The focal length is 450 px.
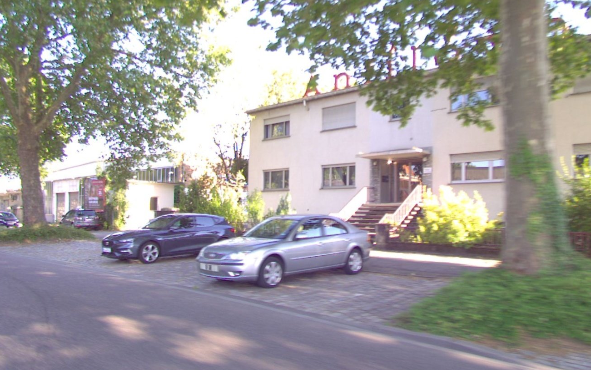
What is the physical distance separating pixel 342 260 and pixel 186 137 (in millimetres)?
20517

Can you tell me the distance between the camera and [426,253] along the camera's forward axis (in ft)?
48.6

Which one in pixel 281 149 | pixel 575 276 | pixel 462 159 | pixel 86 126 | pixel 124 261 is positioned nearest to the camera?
pixel 575 276

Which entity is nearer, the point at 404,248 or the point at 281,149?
the point at 404,248

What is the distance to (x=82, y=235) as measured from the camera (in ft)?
74.1

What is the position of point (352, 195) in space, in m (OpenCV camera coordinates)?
(3.09, 0.55, 24.17)

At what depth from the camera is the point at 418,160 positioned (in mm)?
26322

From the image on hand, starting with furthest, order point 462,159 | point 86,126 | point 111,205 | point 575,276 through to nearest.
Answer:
point 111,205, point 86,126, point 462,159, point 575,276

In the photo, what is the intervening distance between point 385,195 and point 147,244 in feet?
45.1

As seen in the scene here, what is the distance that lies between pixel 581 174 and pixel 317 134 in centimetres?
1361

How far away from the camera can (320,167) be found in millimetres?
25931

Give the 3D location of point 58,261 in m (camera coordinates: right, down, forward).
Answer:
(-6.69, 2.11, 13.04)

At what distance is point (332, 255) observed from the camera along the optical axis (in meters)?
10.2

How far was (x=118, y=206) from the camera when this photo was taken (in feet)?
109

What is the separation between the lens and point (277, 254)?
9096 mm

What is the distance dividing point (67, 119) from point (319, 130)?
44.3 feet

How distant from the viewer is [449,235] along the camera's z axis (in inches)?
573

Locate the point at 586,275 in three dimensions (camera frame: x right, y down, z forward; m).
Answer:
(3.67, 1.10, 5.55)

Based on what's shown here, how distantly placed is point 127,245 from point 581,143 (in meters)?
16.4

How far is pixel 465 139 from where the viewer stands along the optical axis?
20.0 m

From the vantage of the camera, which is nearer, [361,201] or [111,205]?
[361,201]

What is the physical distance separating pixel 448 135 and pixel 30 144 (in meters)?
19.6
